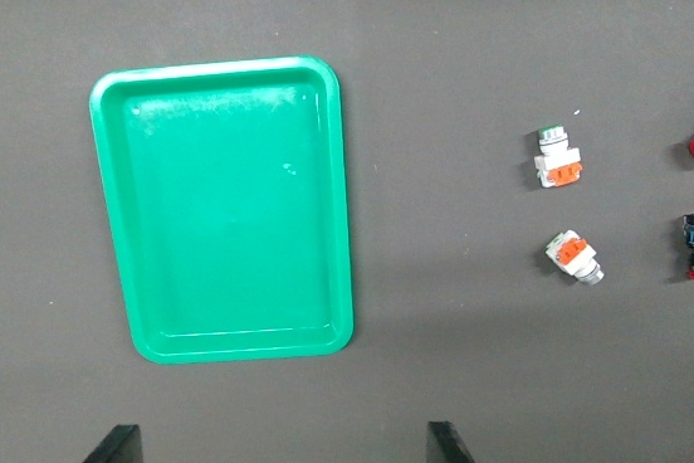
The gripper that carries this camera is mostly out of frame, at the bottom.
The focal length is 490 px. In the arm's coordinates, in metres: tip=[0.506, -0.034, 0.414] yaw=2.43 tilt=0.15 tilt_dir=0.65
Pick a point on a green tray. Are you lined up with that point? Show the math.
Green tray: at (221, 155)
Where the gripper would land: (318, 240)
Error right in the picture ≈ -0.107 m
Error up in the picture ≈ 0.099 m
Picture right, in the arm's axes = (cos(yaw), sin(yaw)) = (cos(2.43), sin(2.43)) = (-0.757, 0.653)
Picture up, in the arm's axes = (-sin(yaw), cos(yaw)) = (-0.653, -0.757)
Move = error right × picture right + error up × picture up = -0.107 × (-0.757, 0.653) + 0.099 × (-0.653, -0.757) = (0.016, -0.145) m
Target = tip + move = (0.506, -0.034) + (0.016, -0.145) = (0.522, -0.179) m
Length of the move = √(0.016² + (-0.145)²) = 0.146 m
Lined up (within 0.02 m)? 0.146 ≥ 0.02, so no
